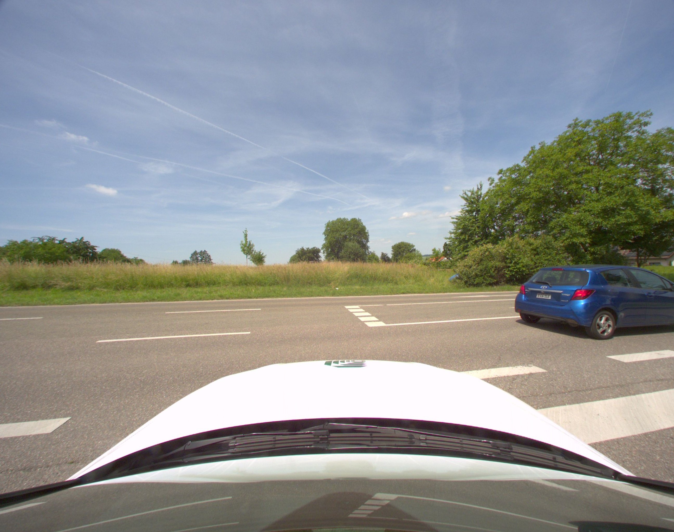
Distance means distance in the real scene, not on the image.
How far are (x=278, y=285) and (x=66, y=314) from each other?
7734 mm

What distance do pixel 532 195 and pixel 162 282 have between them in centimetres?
2337

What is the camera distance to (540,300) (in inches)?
214

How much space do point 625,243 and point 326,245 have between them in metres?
62.8

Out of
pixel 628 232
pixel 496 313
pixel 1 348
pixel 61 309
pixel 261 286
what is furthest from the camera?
pixel 628 232

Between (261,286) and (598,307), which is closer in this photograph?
(598,307)

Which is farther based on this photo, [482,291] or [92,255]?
[92,255]

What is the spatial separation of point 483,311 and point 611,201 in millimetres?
14212

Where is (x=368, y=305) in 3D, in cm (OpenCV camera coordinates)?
(98, 145, 904)

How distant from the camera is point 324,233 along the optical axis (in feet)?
257

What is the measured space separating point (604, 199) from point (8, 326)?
26261 millimetres

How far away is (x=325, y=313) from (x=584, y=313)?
19.8 feet

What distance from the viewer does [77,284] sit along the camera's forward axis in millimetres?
12015

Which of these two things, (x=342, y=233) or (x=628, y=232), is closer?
(x=628, y=232)

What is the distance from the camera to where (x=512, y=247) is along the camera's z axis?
15.7 meters

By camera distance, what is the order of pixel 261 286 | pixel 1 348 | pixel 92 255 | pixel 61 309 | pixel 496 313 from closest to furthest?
pixel 1 348 < pixel 496 313 < pixel 61 309 < pixel 261 286 < pixel 92 255

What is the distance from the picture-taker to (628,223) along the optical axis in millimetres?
15141

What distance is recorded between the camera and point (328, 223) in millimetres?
76795

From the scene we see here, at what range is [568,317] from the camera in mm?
4948

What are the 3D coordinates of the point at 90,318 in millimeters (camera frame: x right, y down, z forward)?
(-7223, 1528, 7255)

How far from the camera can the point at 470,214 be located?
25831 millimetres

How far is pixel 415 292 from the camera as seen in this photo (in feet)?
44.3

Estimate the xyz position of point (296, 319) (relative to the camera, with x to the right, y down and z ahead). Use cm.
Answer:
(-127, 149, 697)
